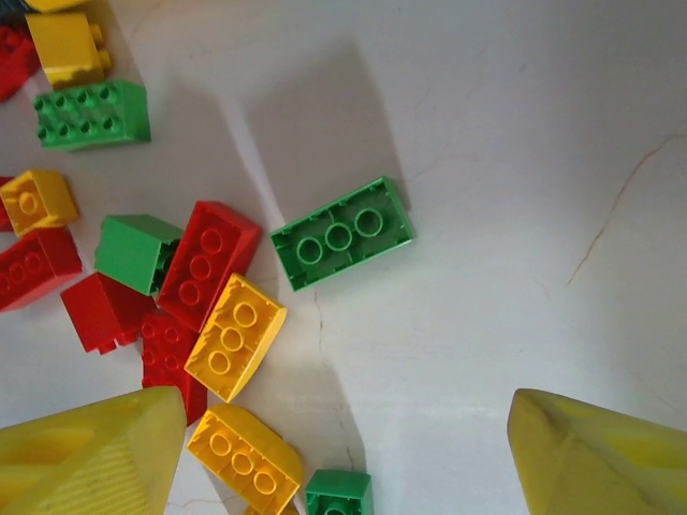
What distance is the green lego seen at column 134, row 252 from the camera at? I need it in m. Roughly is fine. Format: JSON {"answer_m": 0.22}
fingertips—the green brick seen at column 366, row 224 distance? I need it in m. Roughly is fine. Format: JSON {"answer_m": 0.11}
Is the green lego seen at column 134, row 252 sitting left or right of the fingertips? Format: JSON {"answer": "left"}
